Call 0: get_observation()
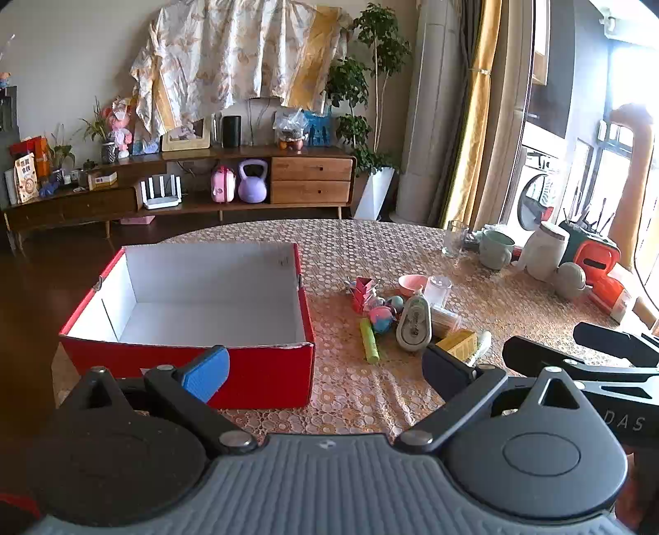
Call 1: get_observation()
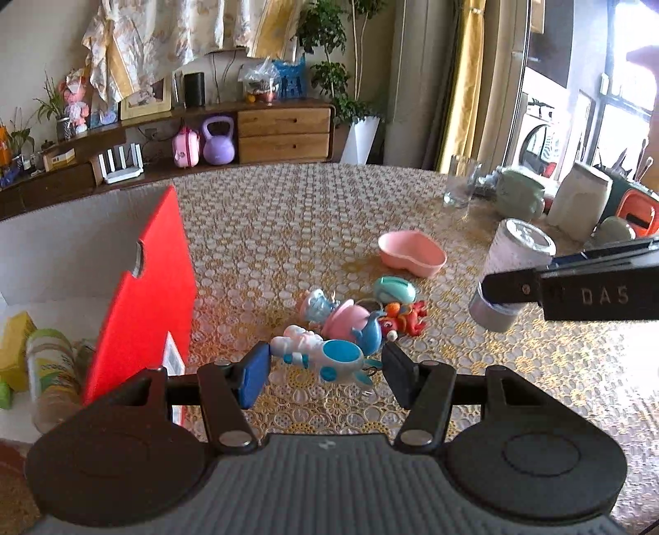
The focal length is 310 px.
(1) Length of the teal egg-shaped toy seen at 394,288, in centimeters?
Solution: 4.0 cm.
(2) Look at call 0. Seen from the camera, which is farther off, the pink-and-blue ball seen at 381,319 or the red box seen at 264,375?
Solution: The pink-and-blue ball.
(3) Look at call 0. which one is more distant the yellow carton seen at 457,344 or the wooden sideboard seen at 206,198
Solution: The wooden sideboard.
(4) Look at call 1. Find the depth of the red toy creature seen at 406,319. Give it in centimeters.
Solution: 24.8 cm.
